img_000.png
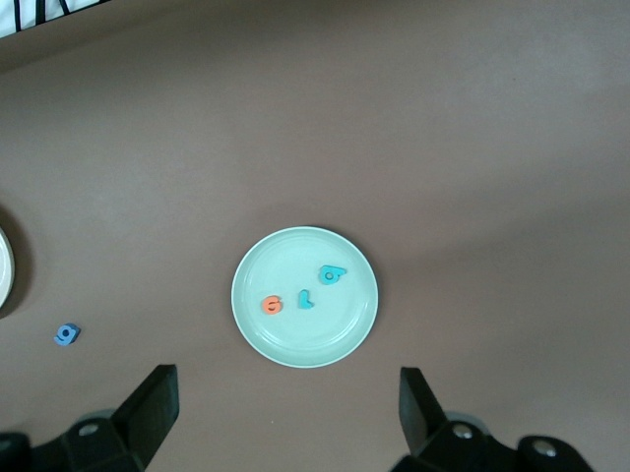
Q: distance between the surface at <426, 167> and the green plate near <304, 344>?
approximately 29.9 cm
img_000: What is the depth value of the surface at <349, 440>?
approximately 57.2 cm
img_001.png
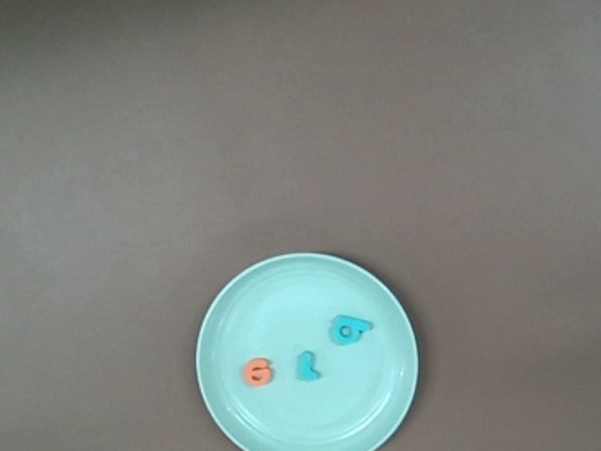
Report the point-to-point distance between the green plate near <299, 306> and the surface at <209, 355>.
approximately 9.4 cm
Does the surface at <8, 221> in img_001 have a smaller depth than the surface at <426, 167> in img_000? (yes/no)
no
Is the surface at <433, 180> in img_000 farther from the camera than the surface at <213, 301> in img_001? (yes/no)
no
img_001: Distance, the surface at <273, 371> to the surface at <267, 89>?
approximately 25.6 cm
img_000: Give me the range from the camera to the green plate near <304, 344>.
approximately 54.4 cm
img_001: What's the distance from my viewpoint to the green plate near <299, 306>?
approximately 57.5 cm
